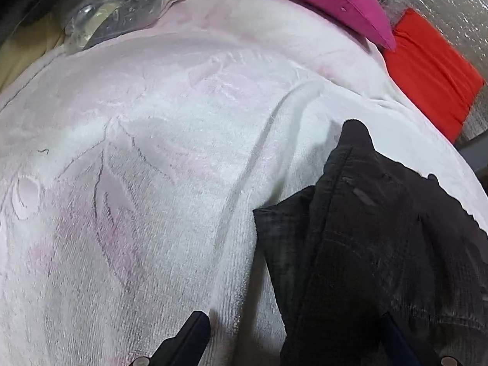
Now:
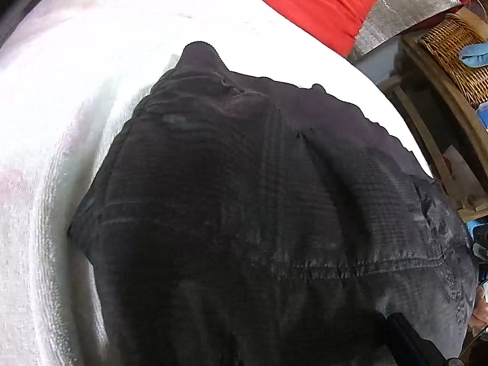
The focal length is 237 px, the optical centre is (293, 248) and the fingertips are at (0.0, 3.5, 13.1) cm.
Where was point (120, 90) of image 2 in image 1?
[298, 141]
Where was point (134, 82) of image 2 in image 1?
[307, 137]
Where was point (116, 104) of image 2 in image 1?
[297, 152]
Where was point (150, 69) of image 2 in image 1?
[316, 128]
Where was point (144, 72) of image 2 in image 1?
[313, 129]
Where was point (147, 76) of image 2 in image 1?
[316, 135]
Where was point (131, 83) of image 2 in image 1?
[305, 137]
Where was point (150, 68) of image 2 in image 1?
[316, 127]
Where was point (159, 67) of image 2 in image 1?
[324, 129]
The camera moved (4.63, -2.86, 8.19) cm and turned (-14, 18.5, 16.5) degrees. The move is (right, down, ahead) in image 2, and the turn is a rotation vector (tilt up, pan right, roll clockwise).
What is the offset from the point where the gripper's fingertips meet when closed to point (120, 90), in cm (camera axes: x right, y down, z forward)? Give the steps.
Same point in image 1: (298, 141)
Lens distortion: too large to triangulate
Depth ≈ 11.9 cm
Right of the camera ≈ -13.8 cm
Down from the camera ≈ -12.6 cm
Offset = (right, down, depth) - fingertips = (-13.8, -12.6, 11.9) - (0.0, 3.5, 13.1) = (-13.8, -16.1, -1.2) cm
Would closing now pinch that exact spot? no
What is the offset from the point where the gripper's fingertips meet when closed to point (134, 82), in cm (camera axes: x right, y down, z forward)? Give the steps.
Same point in image 1: (307, 137)
Lens distortion: too large to triangulate
Depth ≈ 12.7 cm
Right of the camera ≈ -13.3 cm
Down from the camera ≈ -13.8 cm
Offset = (right, down, depth) - fingertips = (-13.3, -13.8, 12.7) - (0.0, 3.5, 13.1) = (-13.3, -17.3, -0.4) cm
Would closing now pinch that exact spot? no
